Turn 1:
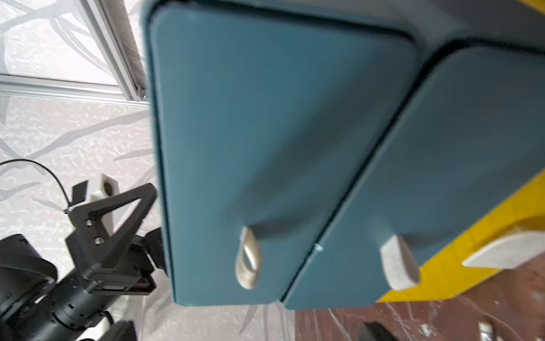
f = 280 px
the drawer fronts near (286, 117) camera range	9 centimetres
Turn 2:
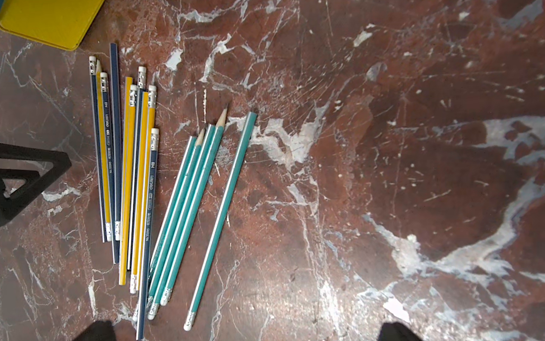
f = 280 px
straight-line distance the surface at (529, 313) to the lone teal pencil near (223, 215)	19 centimetres
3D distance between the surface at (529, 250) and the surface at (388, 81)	11 centimetres
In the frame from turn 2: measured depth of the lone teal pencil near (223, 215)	23 centimetres
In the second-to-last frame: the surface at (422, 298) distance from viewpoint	24 centimetres
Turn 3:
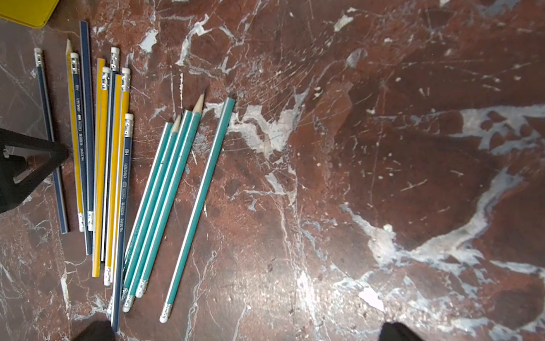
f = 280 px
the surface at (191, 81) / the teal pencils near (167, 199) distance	9 centimetres
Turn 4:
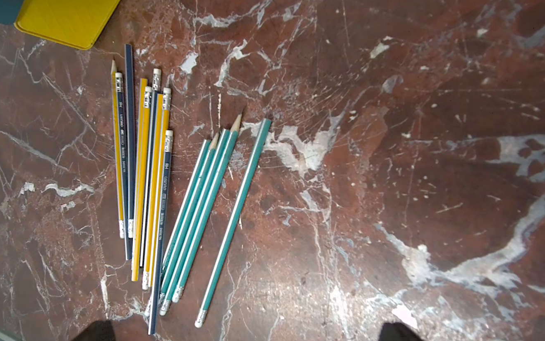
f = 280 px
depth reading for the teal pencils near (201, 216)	25 centimetres
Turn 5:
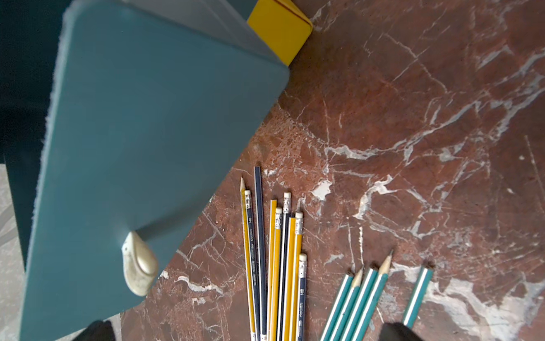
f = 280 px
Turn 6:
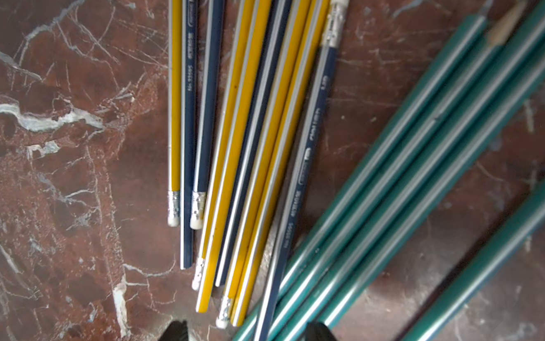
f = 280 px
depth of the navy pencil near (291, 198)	12 centimetres
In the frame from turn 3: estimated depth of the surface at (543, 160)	15 centimetres
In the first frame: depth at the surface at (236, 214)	12 centimetres
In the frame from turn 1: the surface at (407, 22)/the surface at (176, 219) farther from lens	the surface at (176, 219)
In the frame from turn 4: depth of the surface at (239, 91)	23 centimetres
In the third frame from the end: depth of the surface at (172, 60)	26 centimetres
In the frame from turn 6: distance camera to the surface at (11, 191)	20 centimetres
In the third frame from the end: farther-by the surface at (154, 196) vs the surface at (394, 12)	9 centimetres
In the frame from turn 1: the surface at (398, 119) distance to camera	9 centimetres
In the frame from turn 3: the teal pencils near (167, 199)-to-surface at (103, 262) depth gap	4 centimetres
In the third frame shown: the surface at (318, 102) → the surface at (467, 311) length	14 centimetres
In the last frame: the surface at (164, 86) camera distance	14 centimetres
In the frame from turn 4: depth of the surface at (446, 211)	18 centimetres
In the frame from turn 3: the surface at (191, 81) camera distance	22 centimetres
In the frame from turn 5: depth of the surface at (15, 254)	52 centimetres
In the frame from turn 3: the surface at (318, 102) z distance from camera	19 centimetres
